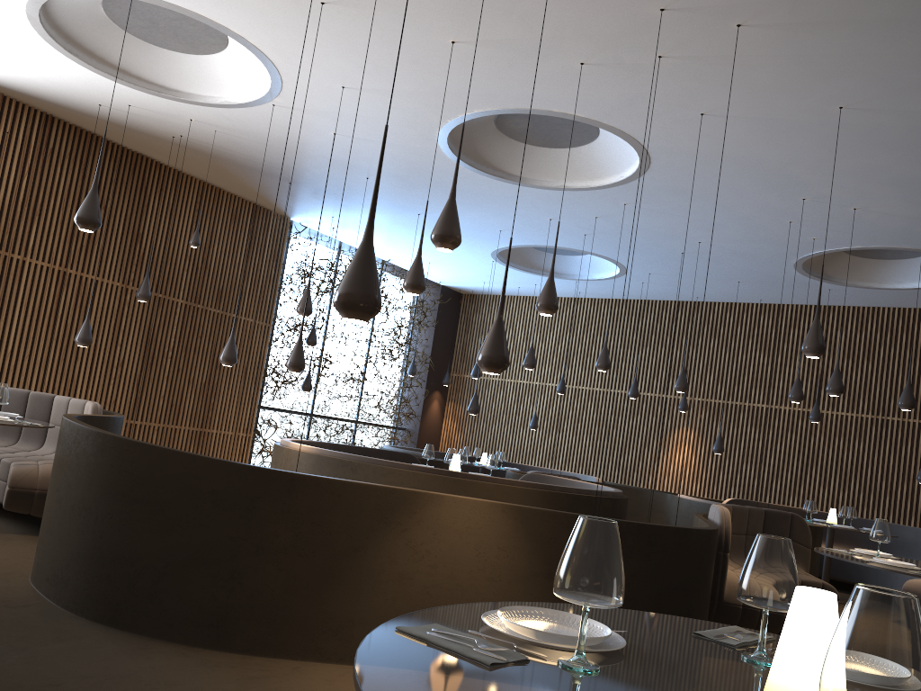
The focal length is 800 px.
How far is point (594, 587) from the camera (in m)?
1.536
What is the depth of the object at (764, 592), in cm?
190.4
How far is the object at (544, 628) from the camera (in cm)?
182.6
